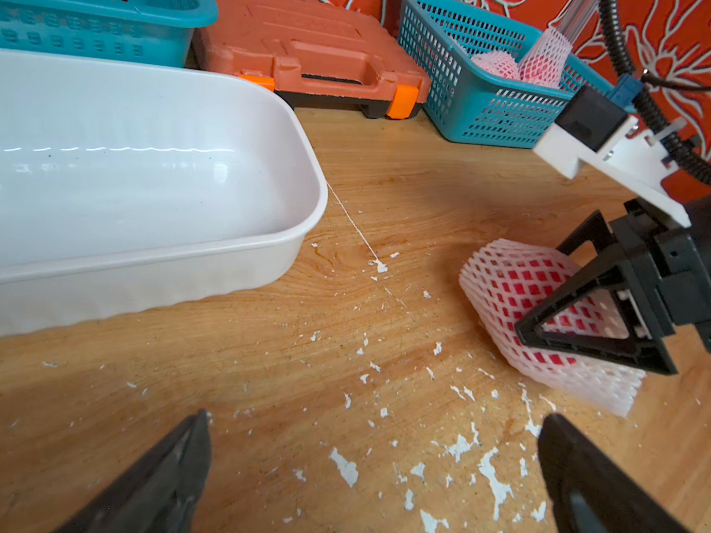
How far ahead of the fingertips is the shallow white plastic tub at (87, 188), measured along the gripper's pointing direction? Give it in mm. 165
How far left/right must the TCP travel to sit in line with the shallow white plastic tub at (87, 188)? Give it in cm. left by 20.0
